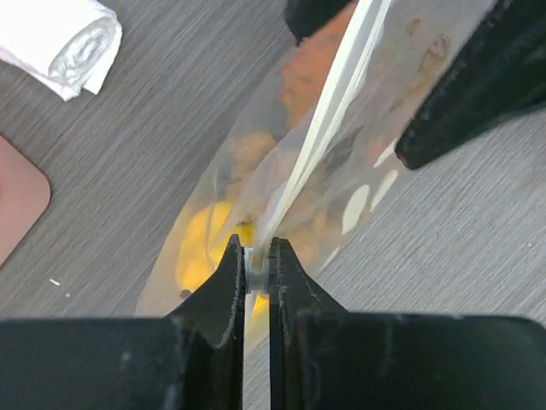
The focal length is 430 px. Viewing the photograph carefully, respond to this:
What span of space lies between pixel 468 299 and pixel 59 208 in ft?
1.21

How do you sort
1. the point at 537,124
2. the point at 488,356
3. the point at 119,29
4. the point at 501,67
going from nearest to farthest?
the point at 488,356 → the point at 501,67 → the point at 537,124 → the point at 119,29

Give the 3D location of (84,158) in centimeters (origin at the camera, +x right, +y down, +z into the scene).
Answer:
(-17.4, -4.3, 39.2)

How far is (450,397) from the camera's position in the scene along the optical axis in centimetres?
3.0

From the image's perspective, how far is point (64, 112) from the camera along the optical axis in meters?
0.39

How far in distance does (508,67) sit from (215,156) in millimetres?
303

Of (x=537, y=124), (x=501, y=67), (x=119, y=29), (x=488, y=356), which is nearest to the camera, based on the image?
(x=488, y=356)

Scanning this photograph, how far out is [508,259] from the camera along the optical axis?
0.35 metres

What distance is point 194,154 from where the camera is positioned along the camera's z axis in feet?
1.25

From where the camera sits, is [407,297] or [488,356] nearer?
[488,356]

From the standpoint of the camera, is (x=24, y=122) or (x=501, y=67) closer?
(x=501, y=67)

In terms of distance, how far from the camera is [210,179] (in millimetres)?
378

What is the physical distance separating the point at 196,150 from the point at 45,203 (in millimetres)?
146

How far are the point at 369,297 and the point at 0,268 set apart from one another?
13.39 inches

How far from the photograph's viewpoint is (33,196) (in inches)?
14.28

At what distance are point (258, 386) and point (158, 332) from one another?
1.205 ft

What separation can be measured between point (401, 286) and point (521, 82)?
0.28 metres

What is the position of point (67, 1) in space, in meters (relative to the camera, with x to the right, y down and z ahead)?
(-0.168, -0.167, 0.341)

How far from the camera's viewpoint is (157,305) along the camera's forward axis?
383 mm

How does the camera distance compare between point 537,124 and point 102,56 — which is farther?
point 102,56

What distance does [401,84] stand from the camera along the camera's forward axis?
359 millimetres

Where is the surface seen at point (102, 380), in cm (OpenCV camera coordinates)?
(-1.2, 1.2, 3.0)

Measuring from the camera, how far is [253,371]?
371 mm
